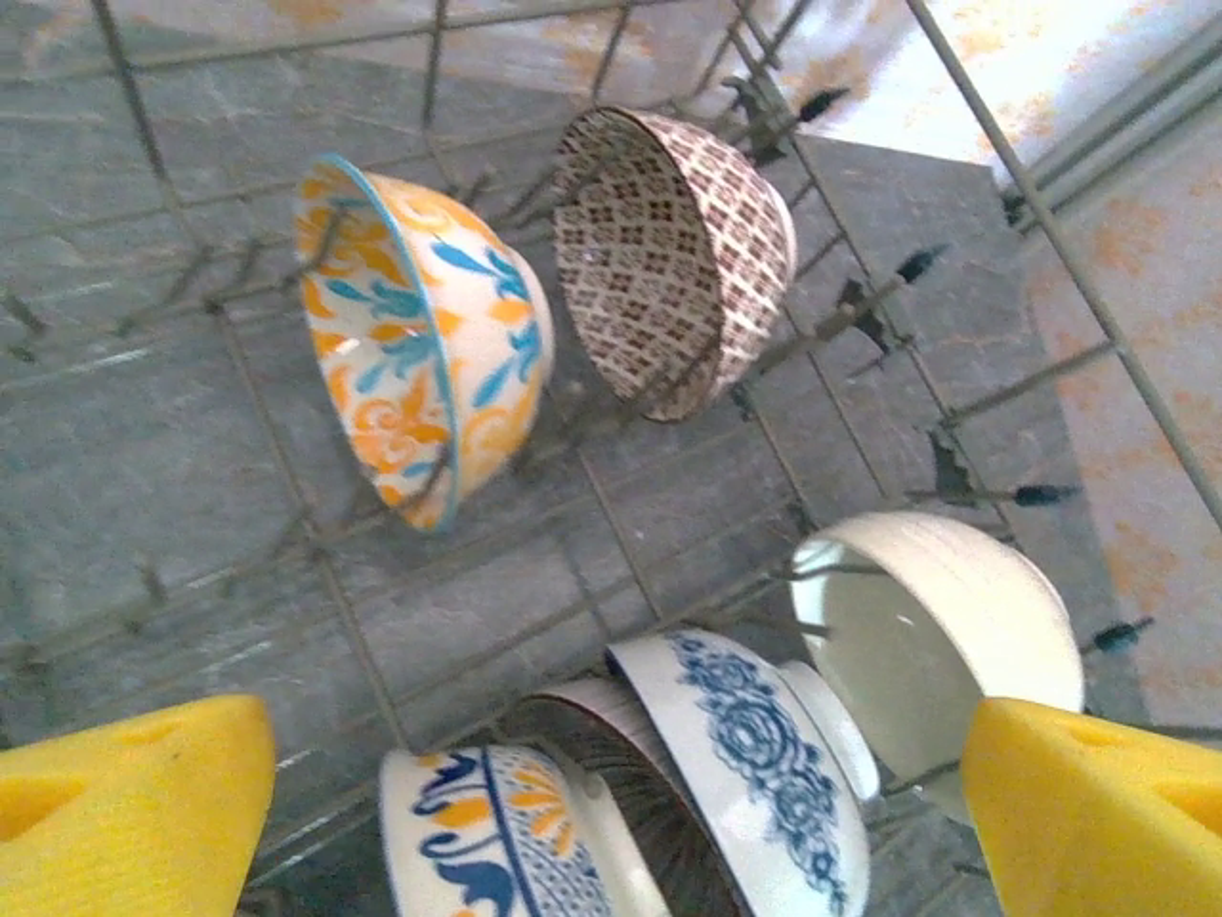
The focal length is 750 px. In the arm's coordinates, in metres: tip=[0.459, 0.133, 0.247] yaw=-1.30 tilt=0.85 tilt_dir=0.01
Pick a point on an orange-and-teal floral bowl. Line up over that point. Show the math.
Orange-and-teal floral bowl: pixel (430, 319)
Where the gripper would land: (465, 729)
Gap right in the picture ≈ -0.027 m
Gap up in the picture ≈ 0.099 m
Picture right, in the arm's axes = (cos(yaw), sin(yaw)) = (cos(-1.30), sin(-1.30)) = (0.267, -0.964)
Picture up, in the arm's axes = (-sin(yaw), cos(yaw)) = (0.964, 0.267)
Move = gap right × picture right + gap up × picture up = -0.027 × (0.267, -0.964) + 0.099 × (0.964, 0.267) = (0.088, 0.052) m
Goal = tip + move = (0.459, 0.133) + (0.088, 0.052) = (0.547, 0.185) m
Distance to move = √(0.088² + 0.052²) = 0.102 m
Lined up before moving (within 0.02 m)? 0.102 ≥ 0.02, so no
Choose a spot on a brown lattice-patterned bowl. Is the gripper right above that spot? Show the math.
Brown lattice-patterned bowl: pixel (676, 249)
Where the gripper would land: (465, 729)
Gap right in the picture ≈ 0.073 m
Gap up in the picture ≈ 0.196 m
Picture right, in the arm's axes = (cos(yaw), sin(yaw)) = (cos(-1.30), sin(-1.30)) = (0.267, -0.964)
Picture up, in the arm's axes = (-sin(yaw), cos(yaw)) = (0.964, 0.267)
Move = gap right × picture right + gap up × picture up = 0.073 × (0.267, -0.964) + 0.196 × (0.964, 0.267) = (0.208, -0.018) m
Goal = tip + move = (0.459, 0.133) + (0.208, -0.018) = (0.667, 0.115) m
Distance to move = √(0.208² + (-0.018)²) = 0.209 m
Lined up (within 0.02 m)? 0.209 ≥ 0.02, so no
